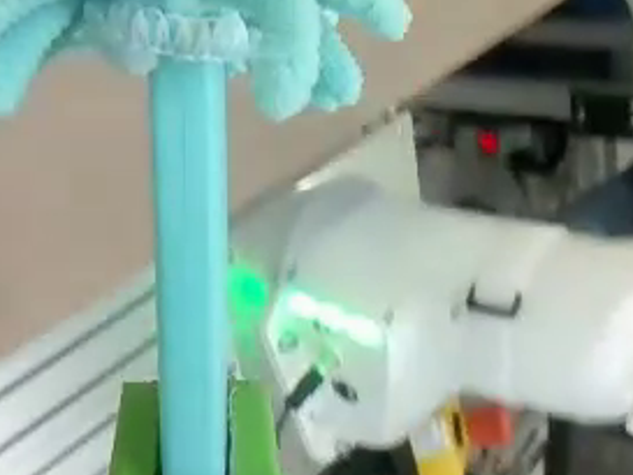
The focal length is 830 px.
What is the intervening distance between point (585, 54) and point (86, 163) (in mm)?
1343

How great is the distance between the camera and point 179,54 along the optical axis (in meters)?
0.104

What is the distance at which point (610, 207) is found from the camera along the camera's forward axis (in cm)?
171.0

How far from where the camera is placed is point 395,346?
518 mm

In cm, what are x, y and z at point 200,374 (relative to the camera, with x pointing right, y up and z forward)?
(-1.6, -1.9, 11.6)

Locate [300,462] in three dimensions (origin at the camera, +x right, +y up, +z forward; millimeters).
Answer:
(-9, -158, 576)

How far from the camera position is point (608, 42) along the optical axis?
4.584 feet

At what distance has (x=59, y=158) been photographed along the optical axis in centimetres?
25.2

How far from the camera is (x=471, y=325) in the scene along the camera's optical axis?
500 mm

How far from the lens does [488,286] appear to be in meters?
0.490

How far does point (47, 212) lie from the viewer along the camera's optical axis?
9.91 inches

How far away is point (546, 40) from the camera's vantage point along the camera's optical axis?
149.5 cm

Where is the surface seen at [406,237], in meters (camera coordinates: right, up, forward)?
(0.058, 0.000, 0.528)

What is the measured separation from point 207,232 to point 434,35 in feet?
1.102

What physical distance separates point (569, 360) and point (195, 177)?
38.6 cm
